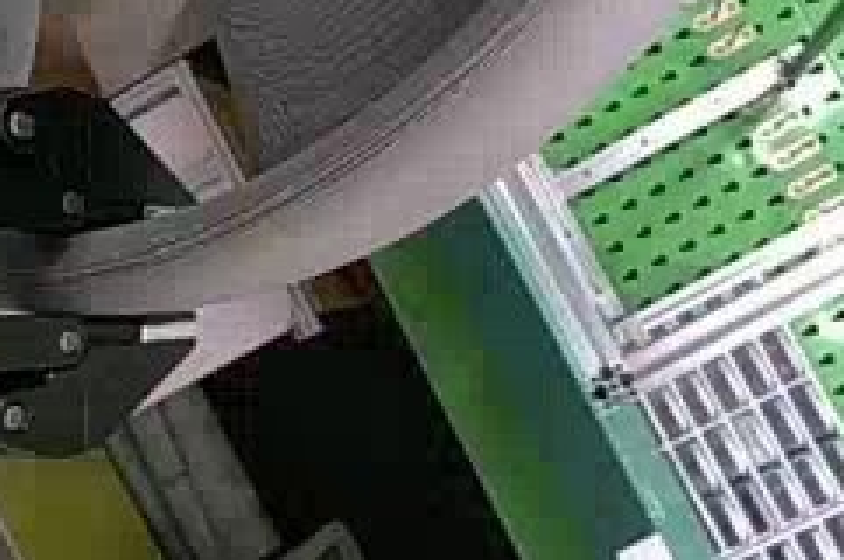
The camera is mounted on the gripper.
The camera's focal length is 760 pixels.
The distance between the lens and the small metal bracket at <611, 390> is 362 millimetres.
